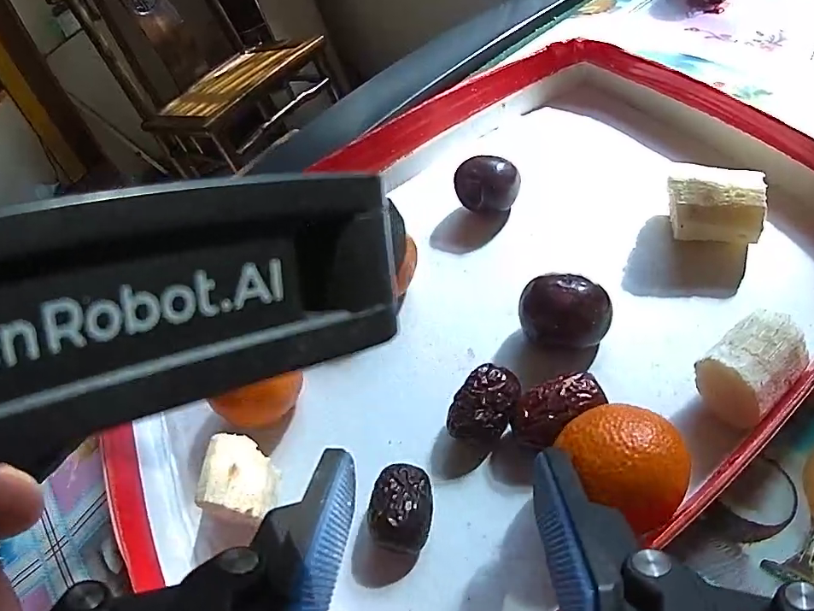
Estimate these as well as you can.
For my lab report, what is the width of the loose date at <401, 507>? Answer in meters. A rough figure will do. I'd estimate 0.02 m.
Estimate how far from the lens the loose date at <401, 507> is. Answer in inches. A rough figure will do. Looks like 5 in.
